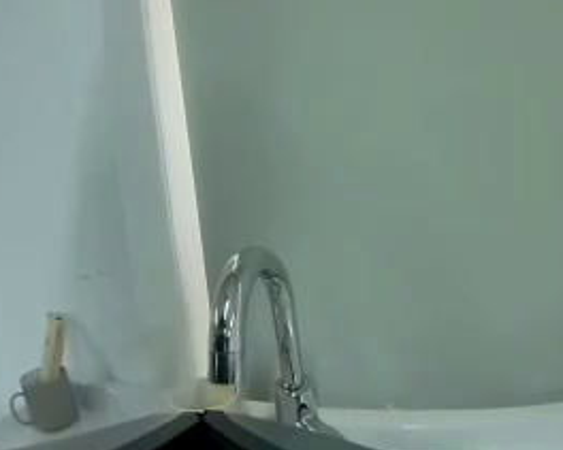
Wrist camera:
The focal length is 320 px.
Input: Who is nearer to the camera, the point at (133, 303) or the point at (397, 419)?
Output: the point at (397, 419)
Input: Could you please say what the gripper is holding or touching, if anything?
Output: Nothing that can be clearly seen.
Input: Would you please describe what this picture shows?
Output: A curved metal tap stands by the rim of a white basin in front of a plain greenish wall, with a small handled mug holding a light-coloured stick-like object at the left and dark gripper parts at the bottom edge.
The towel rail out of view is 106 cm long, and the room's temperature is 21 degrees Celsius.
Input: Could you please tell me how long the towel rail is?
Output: 106 cm
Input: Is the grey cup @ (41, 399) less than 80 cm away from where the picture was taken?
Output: yes
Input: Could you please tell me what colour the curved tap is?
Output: The curved tap is a shiny silver colour.
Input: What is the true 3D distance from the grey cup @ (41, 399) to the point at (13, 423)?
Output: 8.2 cm
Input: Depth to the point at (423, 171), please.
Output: 46.3 cm
